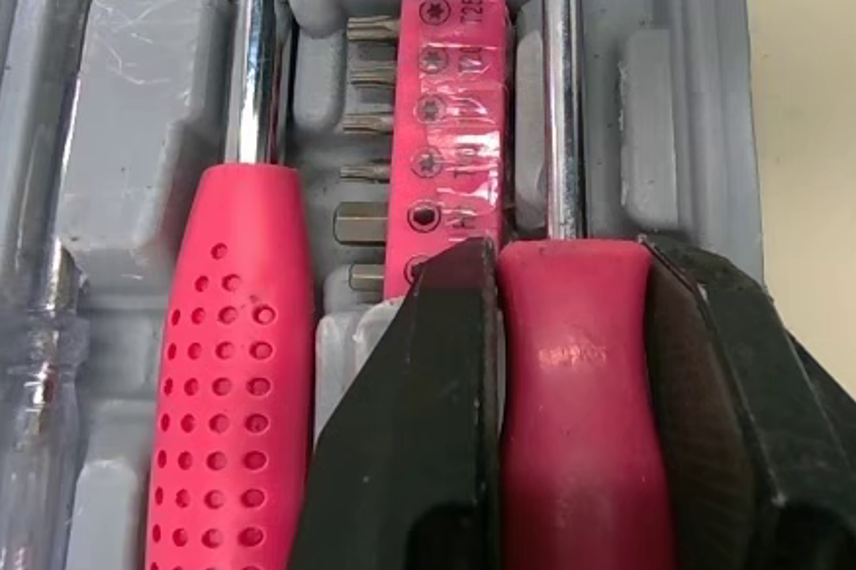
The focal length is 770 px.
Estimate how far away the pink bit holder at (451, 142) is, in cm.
11.1
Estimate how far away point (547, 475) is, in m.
0.076
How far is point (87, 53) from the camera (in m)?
0.116
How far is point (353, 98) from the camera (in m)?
0.119
